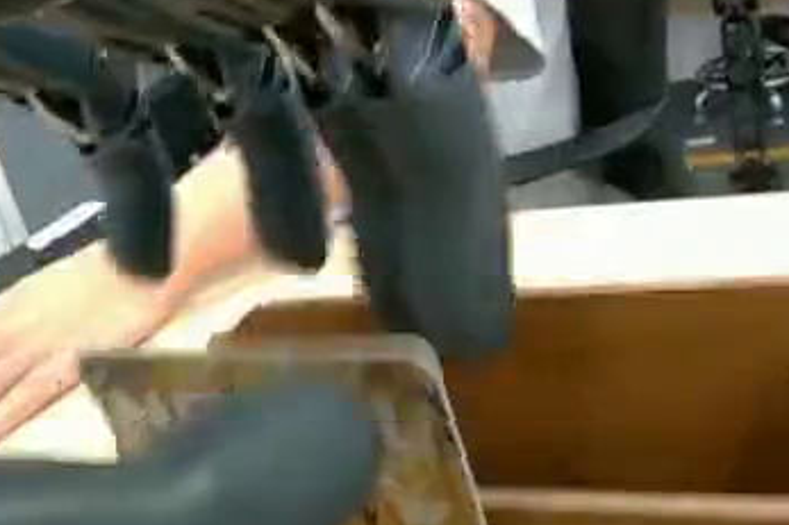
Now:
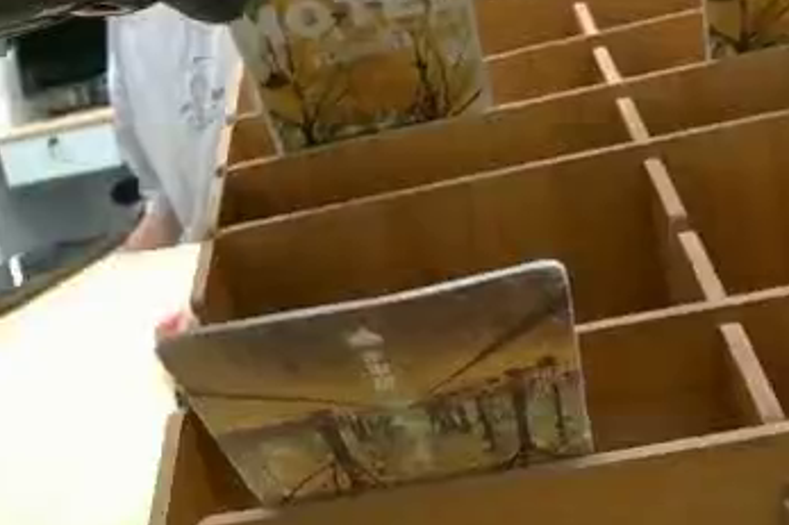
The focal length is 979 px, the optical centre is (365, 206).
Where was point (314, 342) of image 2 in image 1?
moved
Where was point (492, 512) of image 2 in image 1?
out of view
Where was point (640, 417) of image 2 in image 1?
out of view
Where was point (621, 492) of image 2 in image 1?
out of view
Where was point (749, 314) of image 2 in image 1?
out of view
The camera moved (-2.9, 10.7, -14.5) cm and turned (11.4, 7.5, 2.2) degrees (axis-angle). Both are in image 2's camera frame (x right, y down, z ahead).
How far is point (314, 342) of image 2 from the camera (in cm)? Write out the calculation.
In image 1: it moved, so can't triangulate
Depth by eye ~ 12.6 cm
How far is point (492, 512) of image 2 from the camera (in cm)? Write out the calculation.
In image 1: out of view, so can't triangulate
Depth by eye ~ 15.1 cm
